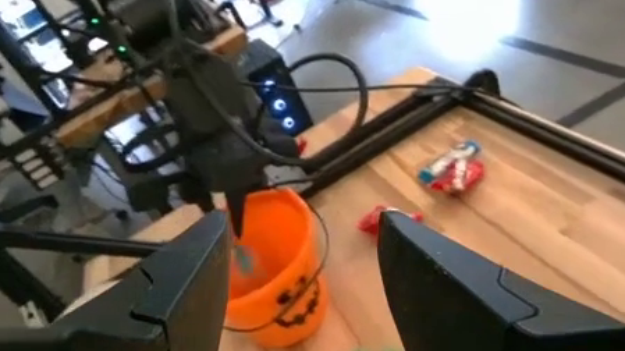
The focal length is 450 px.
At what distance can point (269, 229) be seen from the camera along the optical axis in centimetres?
57.8

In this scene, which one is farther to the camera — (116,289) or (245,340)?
(245,340)

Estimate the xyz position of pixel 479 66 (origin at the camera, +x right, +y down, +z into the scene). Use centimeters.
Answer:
(86.4, -57.2, 242.1)

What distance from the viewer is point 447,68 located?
2.53 metres

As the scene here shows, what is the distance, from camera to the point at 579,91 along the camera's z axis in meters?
1.97

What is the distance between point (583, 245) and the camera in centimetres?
50.3

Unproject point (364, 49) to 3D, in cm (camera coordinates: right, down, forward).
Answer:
(34.9, -87.3, 314.9)

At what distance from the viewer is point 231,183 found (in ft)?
1.41

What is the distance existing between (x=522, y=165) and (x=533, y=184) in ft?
0.13

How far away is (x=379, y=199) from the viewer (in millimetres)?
676

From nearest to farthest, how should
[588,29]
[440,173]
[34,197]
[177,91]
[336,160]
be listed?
[177,91] → [440,173] → [336,160] → [34,197] → [588,29]

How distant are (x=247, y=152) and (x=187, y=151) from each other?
0.208 ft

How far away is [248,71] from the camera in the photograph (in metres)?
2.23

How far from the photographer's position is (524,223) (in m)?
0.55

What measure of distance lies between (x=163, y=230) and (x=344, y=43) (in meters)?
2.80

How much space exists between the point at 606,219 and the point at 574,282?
89mm

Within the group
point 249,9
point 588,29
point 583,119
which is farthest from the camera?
point 249,9

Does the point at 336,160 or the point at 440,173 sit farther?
the point at 336,160

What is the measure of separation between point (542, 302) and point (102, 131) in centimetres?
176.1

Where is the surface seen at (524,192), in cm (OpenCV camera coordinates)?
(26.0, 2.1, 58.4)

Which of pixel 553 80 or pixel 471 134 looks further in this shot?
pixel 553 80

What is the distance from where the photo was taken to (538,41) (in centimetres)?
238.6

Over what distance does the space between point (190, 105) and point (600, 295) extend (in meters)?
0.42
